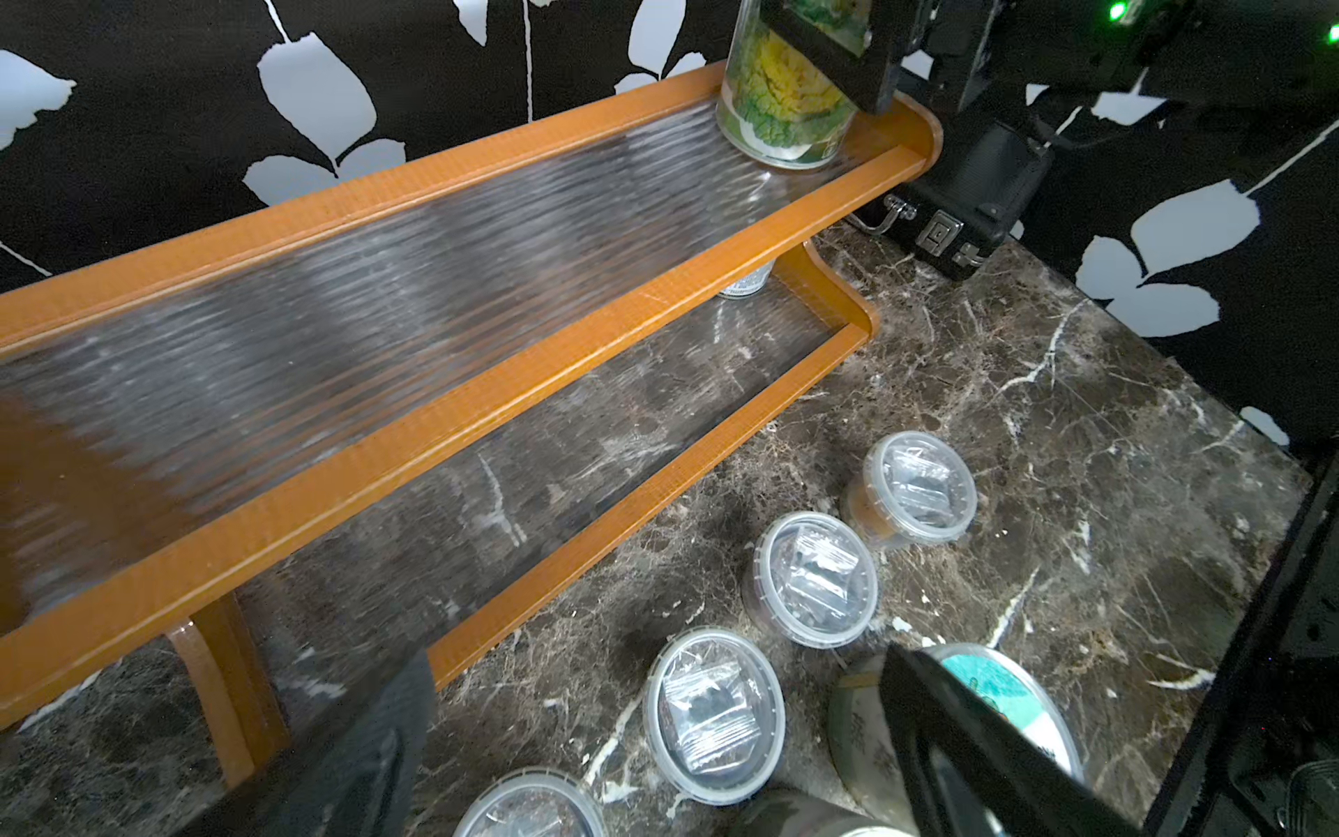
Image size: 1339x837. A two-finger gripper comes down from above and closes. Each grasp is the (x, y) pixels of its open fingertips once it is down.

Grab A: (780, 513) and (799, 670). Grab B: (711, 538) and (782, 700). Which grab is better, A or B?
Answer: A

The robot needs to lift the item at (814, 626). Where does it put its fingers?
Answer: [[759, 516], [835, 665]]

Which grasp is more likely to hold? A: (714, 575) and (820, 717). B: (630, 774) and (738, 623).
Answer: B

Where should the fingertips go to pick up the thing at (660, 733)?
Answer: [[699, 822], [701, 614]]

